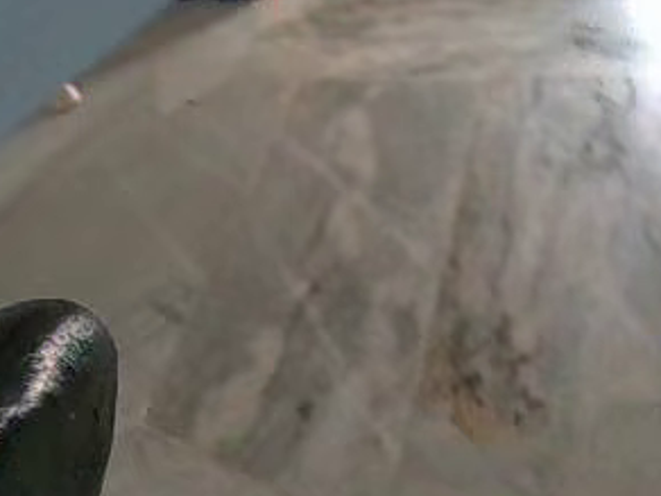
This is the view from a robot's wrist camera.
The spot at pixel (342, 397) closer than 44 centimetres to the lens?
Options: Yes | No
No
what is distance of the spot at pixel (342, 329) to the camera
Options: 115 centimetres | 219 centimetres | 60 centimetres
115 centimetres
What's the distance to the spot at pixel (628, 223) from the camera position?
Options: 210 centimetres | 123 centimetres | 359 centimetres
123 centimetres
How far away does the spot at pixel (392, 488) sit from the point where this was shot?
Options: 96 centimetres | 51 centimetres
96 centimetres
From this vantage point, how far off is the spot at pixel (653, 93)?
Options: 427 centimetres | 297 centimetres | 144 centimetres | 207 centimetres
144 centimetres
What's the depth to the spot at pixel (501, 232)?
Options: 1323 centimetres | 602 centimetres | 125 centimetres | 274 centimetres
125 centimetres
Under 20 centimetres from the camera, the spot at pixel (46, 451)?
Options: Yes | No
Yes
